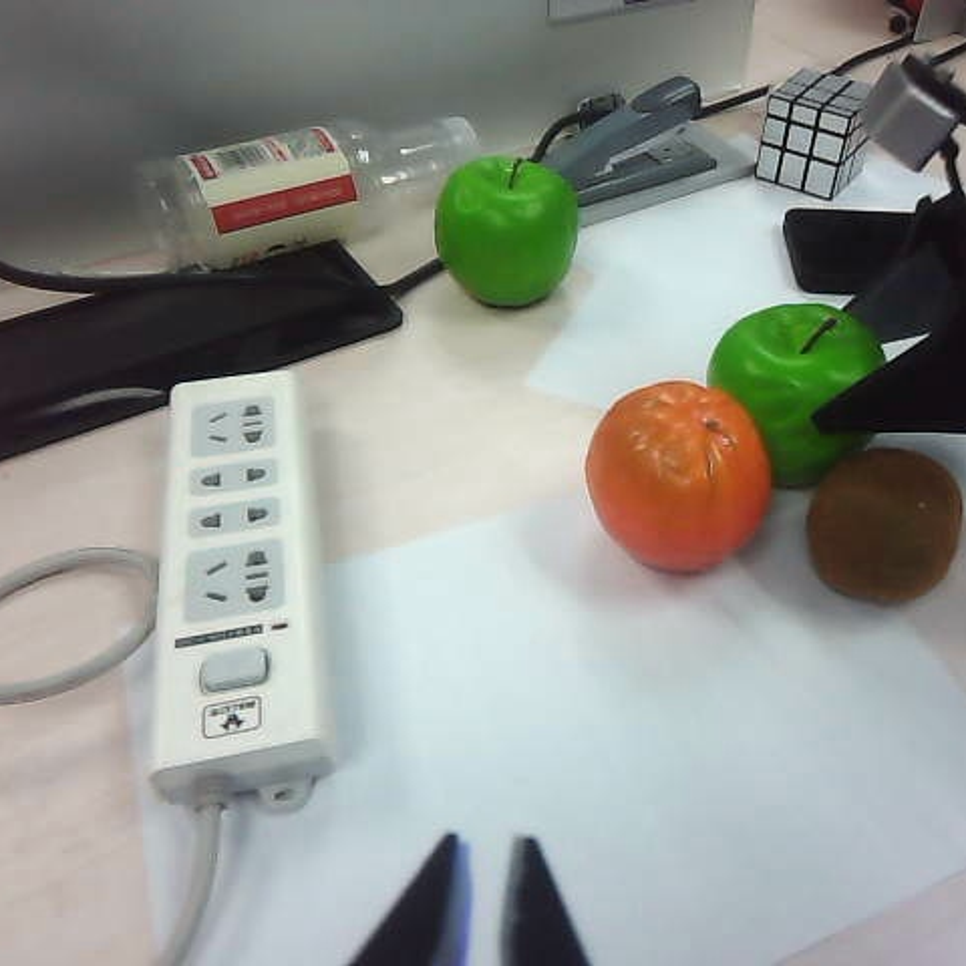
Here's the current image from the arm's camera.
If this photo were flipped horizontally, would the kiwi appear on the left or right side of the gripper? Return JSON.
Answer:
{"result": "left"}
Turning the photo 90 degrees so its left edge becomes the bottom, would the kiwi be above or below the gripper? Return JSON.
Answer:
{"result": "above"}
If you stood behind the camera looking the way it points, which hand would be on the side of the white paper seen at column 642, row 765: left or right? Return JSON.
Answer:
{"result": "right"}
